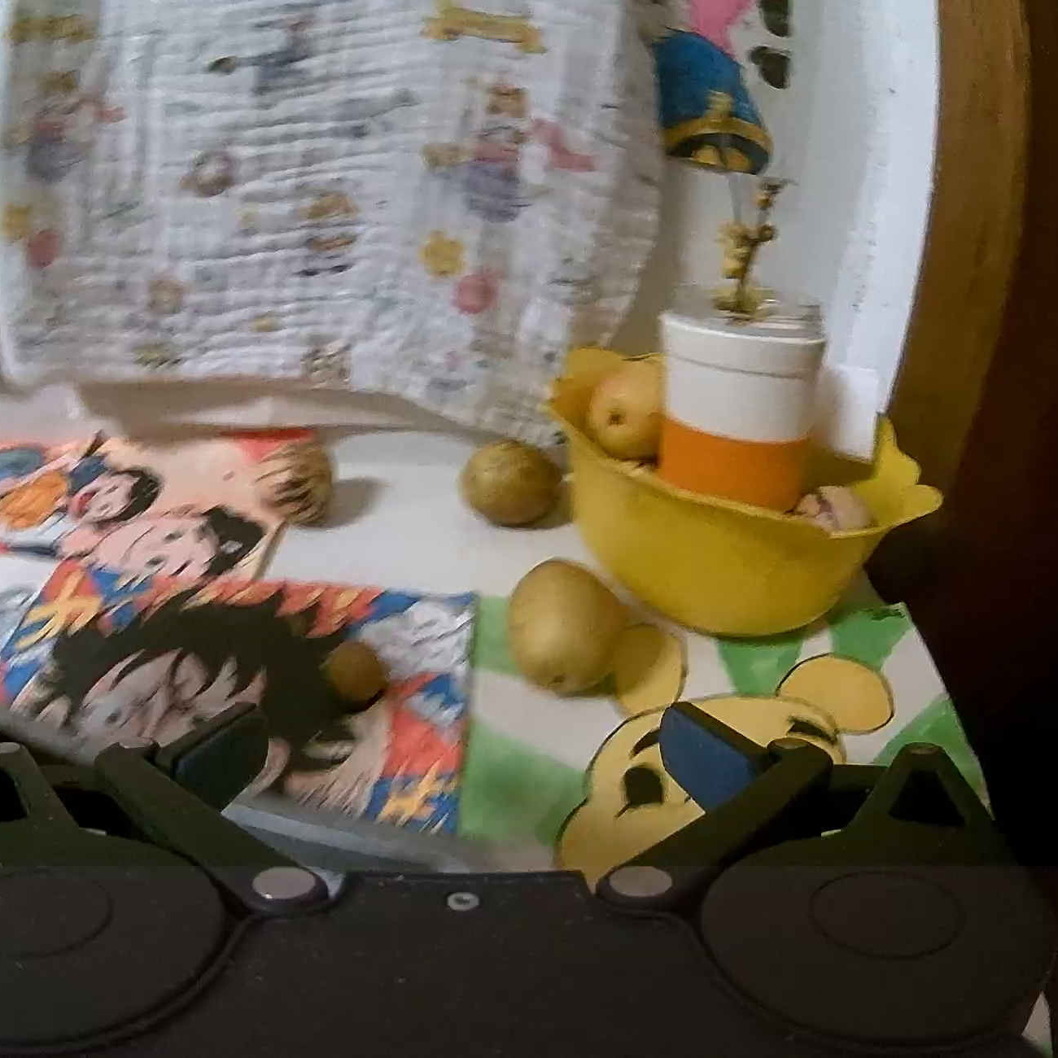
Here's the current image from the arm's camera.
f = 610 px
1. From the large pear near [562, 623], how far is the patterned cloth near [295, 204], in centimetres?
29.6 centimeters
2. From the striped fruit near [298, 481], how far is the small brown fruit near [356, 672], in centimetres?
14.3 centimeters
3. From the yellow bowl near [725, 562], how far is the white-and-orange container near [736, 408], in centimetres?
6.9 centimeters
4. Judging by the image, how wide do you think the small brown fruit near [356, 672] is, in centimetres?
2.5 centimeters
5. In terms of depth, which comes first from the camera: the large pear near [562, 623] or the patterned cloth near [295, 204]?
the large pear
